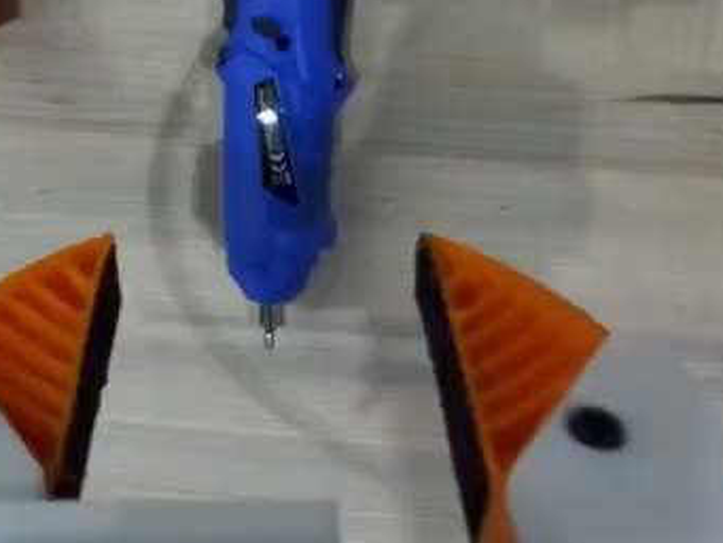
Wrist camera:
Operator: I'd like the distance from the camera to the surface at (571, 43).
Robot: 13.6 inches.
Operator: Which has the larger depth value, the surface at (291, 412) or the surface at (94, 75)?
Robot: The surface at (291, 412).
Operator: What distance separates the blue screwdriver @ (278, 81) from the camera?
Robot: 11.8 inches.
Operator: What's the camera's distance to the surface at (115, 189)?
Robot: 13.7 inches.
